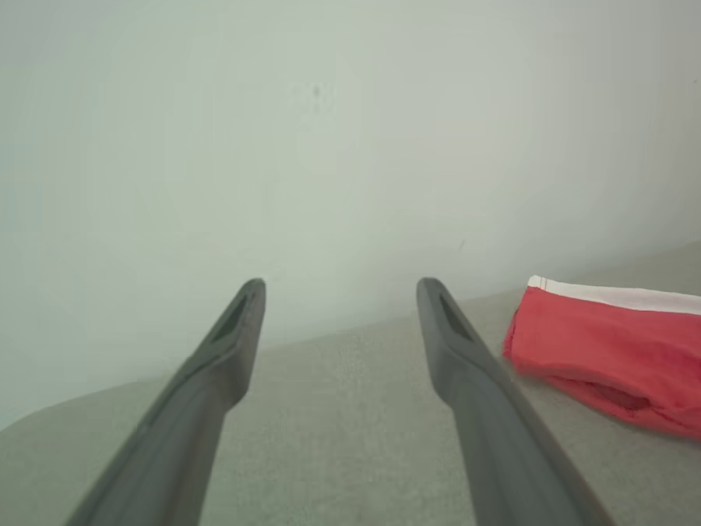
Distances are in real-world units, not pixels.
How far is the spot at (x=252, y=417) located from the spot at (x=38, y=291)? 387 millimeters
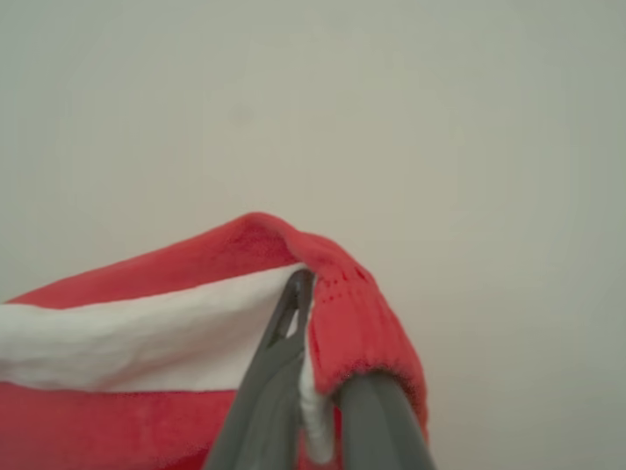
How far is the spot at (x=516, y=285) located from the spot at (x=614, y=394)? 76 millimeters
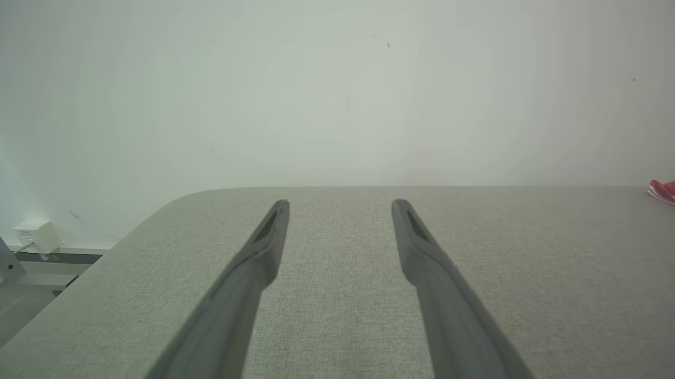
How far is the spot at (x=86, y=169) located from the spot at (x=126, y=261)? 537 millimeters
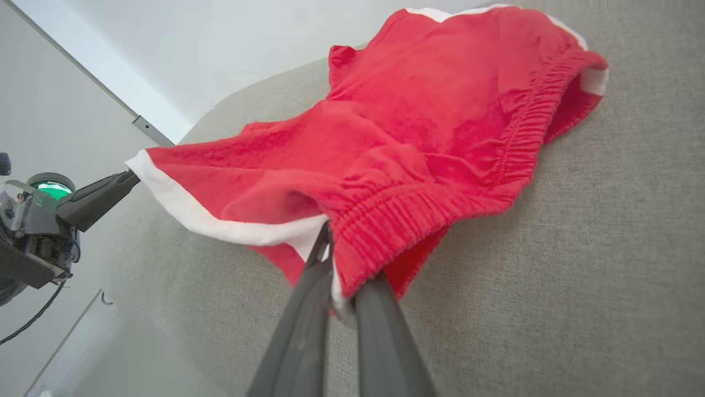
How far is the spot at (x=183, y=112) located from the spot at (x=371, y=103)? 1086 millimeters
